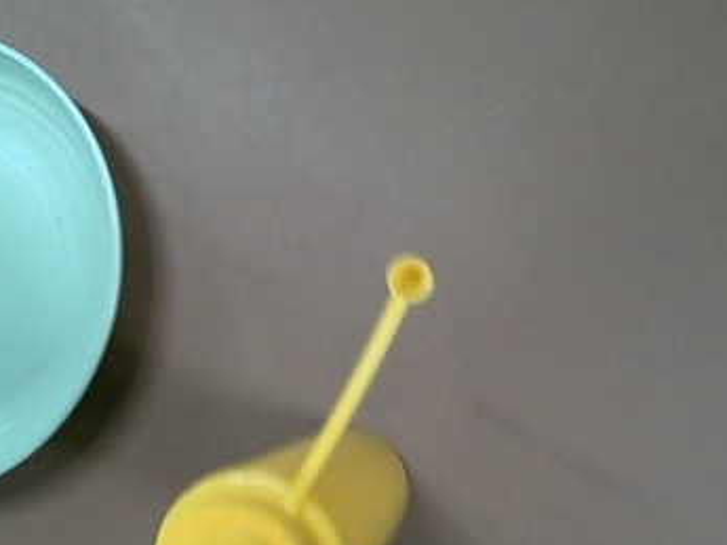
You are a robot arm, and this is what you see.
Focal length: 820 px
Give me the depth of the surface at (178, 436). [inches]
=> 13 in
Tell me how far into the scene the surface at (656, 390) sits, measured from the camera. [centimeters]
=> 30 cm
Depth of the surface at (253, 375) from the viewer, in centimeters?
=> 33 cm
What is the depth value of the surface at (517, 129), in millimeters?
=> 321 mm
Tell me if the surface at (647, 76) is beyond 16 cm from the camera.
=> yes
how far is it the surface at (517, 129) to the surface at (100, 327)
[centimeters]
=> 18 cm
